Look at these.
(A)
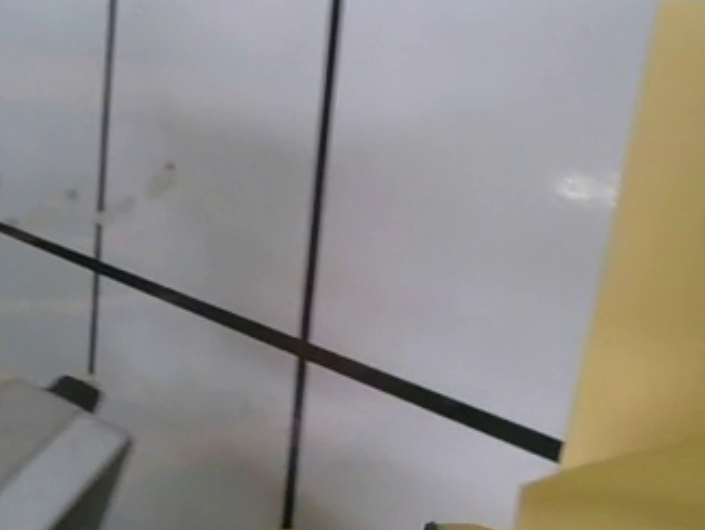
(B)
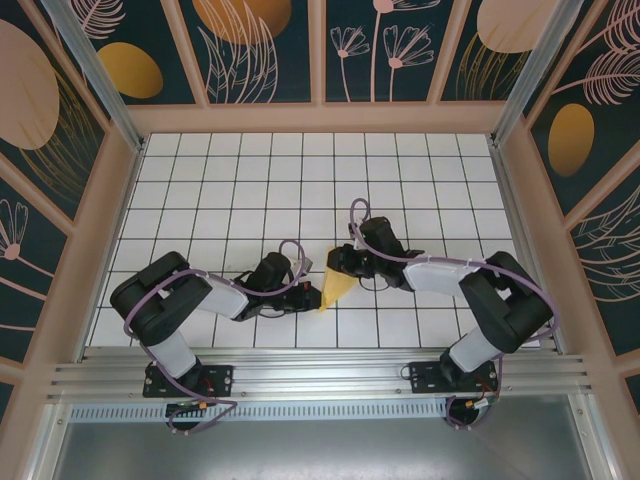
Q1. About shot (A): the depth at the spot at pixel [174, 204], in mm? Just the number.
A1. 227

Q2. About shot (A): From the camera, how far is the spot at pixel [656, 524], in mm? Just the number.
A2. 128

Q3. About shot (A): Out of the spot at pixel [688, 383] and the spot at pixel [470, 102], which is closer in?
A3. spot at pixel [688, 383]

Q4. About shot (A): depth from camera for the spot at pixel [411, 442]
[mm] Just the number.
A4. 166

